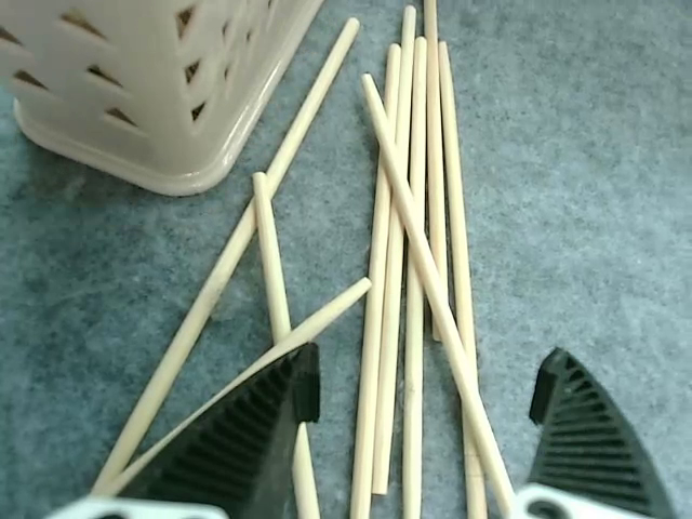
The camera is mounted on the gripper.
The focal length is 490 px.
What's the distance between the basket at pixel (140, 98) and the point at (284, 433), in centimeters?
about 10.4 centimeters
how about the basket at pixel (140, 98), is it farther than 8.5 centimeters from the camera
yes
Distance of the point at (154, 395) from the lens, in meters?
about 0.150 meters
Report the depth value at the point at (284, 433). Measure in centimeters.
about 9.9 centimeters
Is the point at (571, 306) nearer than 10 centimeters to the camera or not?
no
